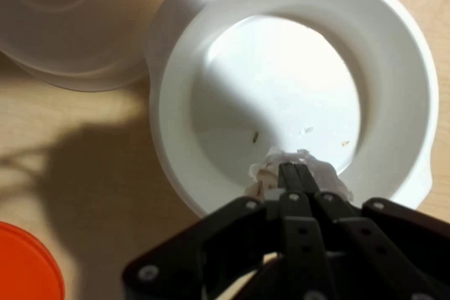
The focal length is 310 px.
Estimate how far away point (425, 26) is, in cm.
29.3
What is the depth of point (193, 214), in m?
0.33
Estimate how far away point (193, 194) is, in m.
0.23
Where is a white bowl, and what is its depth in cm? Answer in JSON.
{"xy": [307, 72], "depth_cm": 29.8}
